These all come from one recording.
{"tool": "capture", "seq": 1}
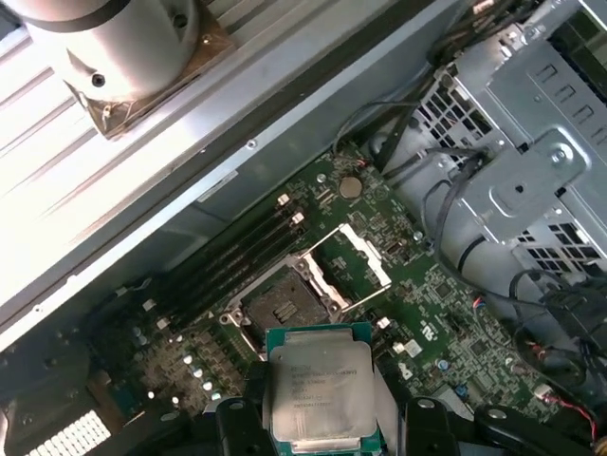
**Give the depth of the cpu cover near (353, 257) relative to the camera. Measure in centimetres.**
approximately 33.7 cm

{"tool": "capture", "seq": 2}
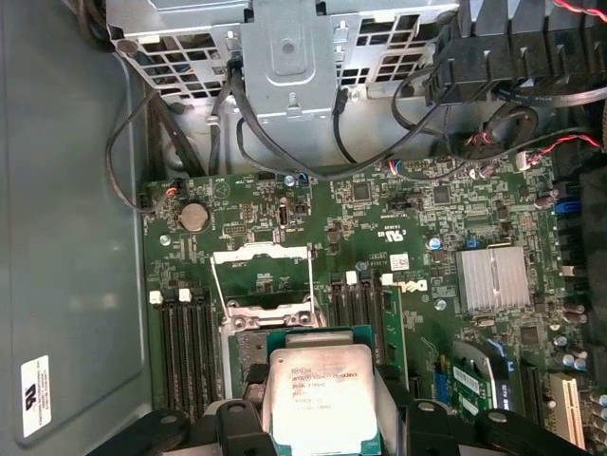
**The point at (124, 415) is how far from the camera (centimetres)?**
approximately 23.2 cm

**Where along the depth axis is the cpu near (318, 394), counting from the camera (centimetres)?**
approximately 15.3 cm

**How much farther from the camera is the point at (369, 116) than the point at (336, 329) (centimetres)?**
approximately 12.4 cm

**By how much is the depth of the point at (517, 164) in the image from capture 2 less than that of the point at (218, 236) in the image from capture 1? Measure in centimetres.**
6.5 cm

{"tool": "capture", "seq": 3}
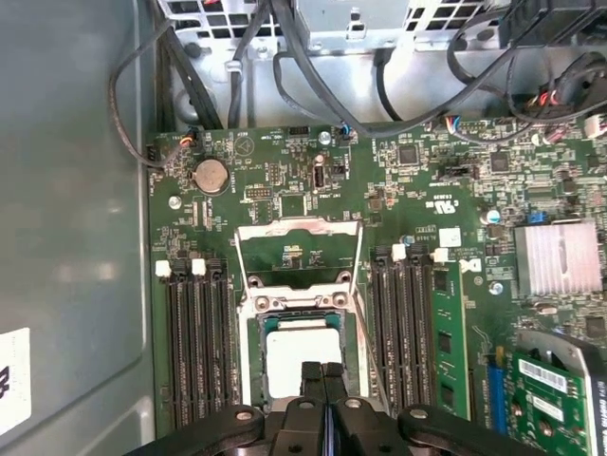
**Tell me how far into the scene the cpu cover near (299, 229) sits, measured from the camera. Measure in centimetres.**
approximately 22.7 cm

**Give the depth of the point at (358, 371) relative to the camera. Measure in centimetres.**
approximately 22.6 cm

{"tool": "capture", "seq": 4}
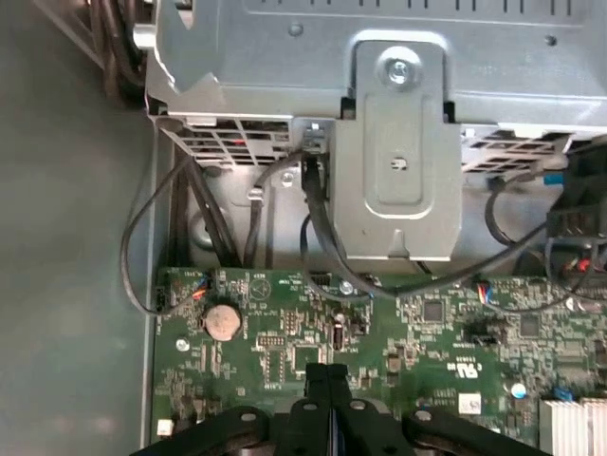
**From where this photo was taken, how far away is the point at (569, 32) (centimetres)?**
approximately 14.6 cm

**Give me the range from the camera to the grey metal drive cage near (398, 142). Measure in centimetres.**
approximately 14.2 cm

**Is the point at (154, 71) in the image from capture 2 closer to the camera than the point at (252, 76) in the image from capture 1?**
yes

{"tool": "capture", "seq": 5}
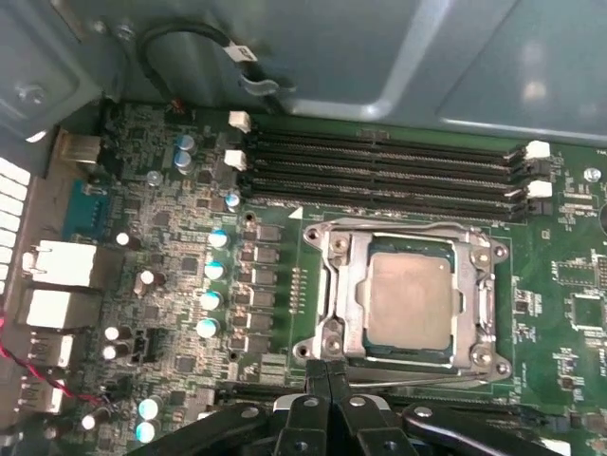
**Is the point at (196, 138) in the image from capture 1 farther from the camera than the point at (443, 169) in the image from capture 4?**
yes

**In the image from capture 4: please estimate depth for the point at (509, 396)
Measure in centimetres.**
approximately 21.9 cm

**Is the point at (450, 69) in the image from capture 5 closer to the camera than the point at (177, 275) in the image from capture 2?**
yes

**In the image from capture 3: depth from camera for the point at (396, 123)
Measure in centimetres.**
approximately 23.5 cm

